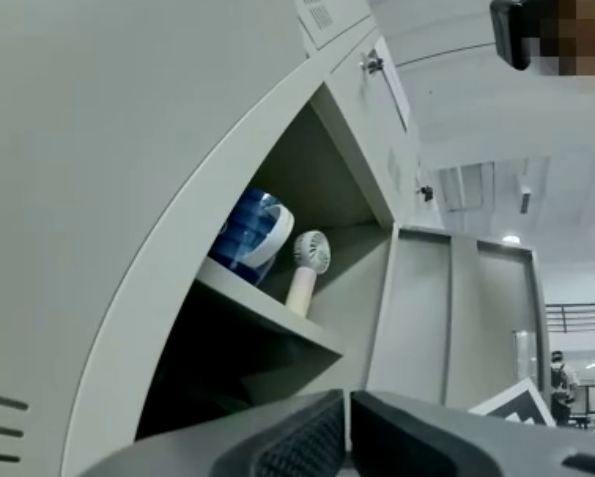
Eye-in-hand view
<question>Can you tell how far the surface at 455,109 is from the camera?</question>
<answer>~142.6 cm</answer>
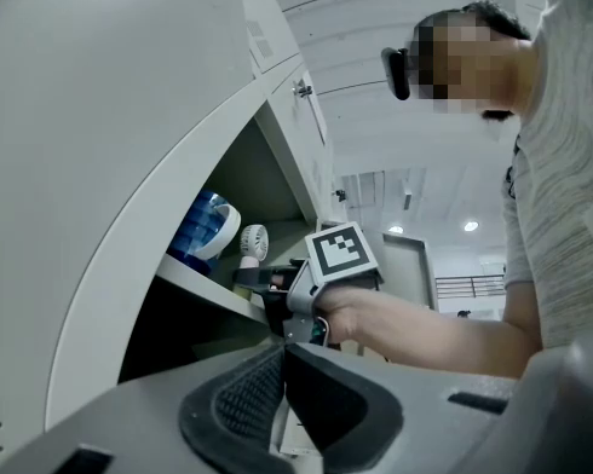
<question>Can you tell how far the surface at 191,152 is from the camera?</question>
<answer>~10.4 cm</answer>
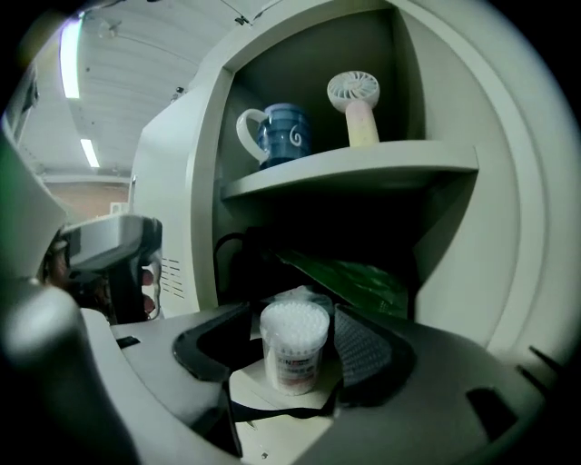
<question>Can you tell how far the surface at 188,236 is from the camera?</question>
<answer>~14.2 cm</answer>
